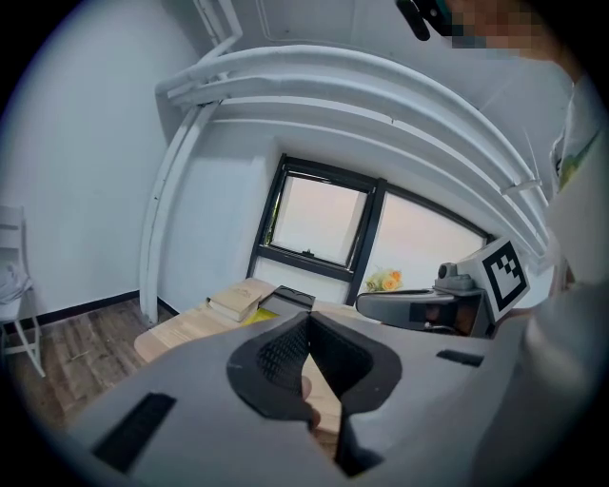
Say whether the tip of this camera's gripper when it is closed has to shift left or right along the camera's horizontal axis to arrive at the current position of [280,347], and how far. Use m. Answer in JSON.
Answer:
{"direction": "left", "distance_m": 0.022}

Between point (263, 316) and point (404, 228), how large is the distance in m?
1.380

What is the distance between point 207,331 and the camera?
1.191 ft

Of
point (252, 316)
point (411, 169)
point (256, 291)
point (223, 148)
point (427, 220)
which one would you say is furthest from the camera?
point (427, 220)

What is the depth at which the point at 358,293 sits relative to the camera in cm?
116.0

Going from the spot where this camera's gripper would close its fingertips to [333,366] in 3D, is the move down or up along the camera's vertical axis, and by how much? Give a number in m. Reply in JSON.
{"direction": "down", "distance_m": 0.023}

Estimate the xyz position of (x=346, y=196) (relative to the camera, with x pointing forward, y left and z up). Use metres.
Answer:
(1.321, -0.388, 0.447)

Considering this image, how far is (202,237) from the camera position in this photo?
1009 millimetres

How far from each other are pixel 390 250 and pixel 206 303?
1411 millimetres

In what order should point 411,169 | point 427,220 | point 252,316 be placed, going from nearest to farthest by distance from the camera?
point 252,316 → point 411,169 → point 427,220

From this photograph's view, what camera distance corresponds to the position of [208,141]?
1011mm

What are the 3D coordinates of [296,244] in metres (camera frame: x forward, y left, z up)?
(1.441, 0.101, -0.022)

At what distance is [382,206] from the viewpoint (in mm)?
1140

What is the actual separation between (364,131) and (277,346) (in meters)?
1.335

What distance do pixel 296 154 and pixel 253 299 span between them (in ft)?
3.965

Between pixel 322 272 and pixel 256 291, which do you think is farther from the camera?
pixel 322 272

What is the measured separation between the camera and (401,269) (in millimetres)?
1228

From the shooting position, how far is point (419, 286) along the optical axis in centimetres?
121.7

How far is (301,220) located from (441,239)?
149.2 cm

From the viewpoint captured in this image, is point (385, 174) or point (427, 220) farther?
point (427, 220)

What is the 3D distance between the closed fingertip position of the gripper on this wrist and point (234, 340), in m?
0.067

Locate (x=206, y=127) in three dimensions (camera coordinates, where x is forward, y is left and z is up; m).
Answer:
(1.002, 0.961, 1.113)

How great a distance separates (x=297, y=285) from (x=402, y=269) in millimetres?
1013

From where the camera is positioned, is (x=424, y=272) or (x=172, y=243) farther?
(x=424, y=272)

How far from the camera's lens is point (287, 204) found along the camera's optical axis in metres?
1.402

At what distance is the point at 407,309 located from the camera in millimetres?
117

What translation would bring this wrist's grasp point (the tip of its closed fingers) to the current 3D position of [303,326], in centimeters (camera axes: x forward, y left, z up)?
(-1.9, 1.0, -0.5)
